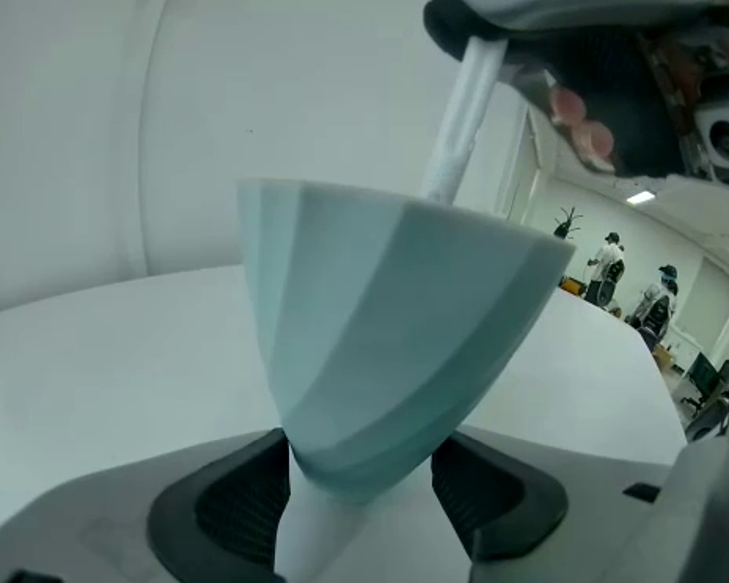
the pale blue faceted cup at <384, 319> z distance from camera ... 0.04 m
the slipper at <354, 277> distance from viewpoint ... no slipper in this image
